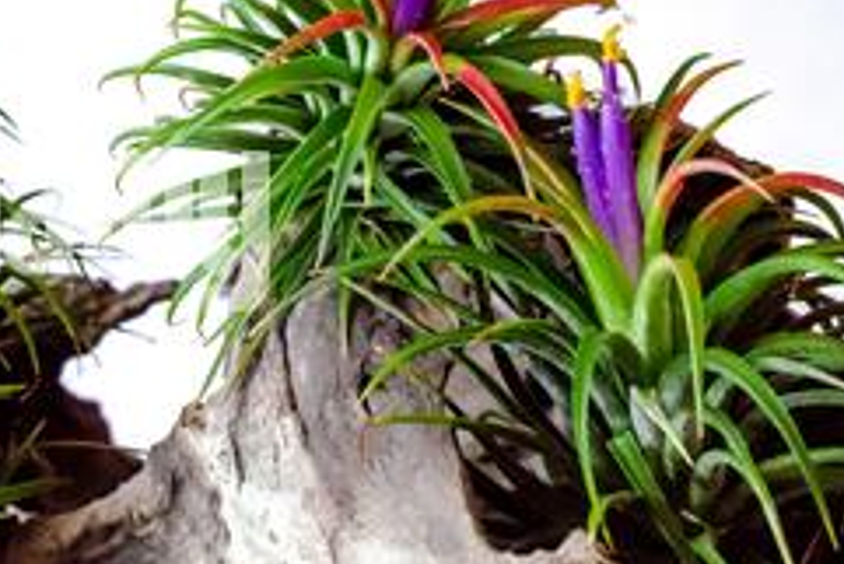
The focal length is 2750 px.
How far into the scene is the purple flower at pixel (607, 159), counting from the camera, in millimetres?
431
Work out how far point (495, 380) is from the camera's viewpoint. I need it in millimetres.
449
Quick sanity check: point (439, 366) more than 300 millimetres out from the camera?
yes
